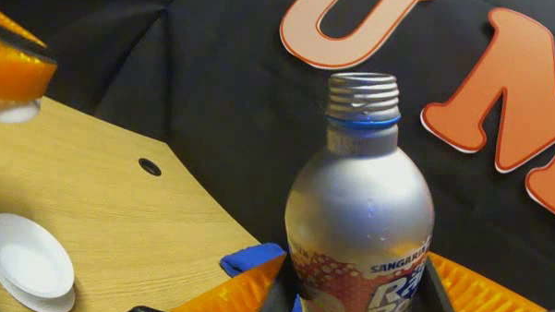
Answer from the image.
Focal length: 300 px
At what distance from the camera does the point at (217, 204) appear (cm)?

Roughly 66.3 centimeters.

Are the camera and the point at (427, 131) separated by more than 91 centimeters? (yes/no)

No.

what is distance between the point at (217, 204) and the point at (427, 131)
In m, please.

Roughly 0.473 meters.

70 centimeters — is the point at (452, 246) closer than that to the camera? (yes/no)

Yes.

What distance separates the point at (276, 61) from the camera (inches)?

Roughly 24.5 inches.

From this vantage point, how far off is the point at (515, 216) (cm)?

Roughly 34.6 centimeters.

